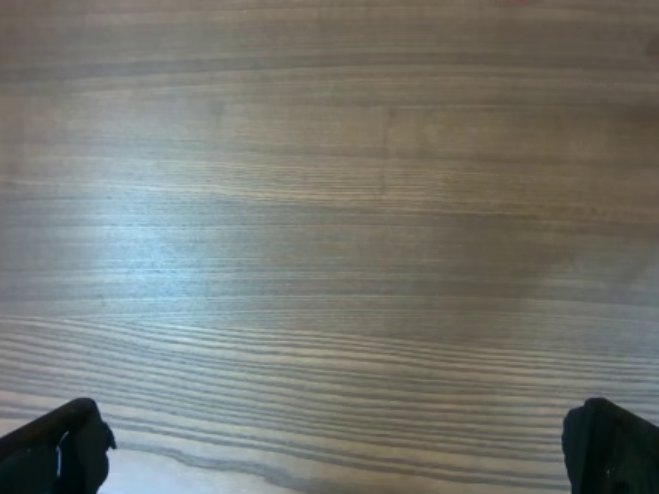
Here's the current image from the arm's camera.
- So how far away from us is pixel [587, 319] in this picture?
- 0.44m, roughly.
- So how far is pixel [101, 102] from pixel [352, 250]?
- Looks like 0.30m.
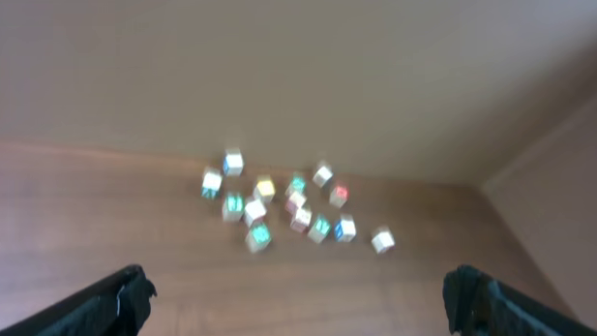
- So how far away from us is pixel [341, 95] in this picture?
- 0.60m, roughly.
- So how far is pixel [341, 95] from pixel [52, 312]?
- Looks like 0.58m.
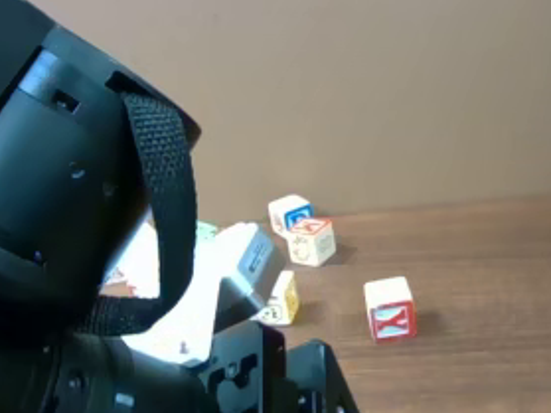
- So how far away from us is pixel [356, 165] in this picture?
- 0.62m, roughly.
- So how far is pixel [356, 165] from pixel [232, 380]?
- Looks like 0.43m.
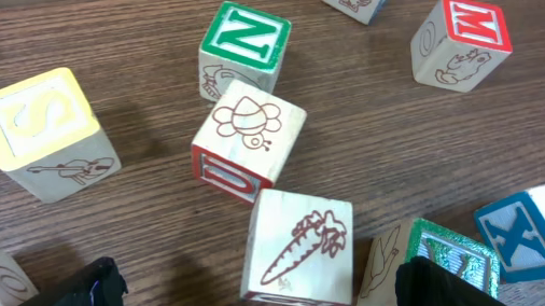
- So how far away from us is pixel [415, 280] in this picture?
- 0.09m, roughly.
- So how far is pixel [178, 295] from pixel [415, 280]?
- Looks like 0.08m.
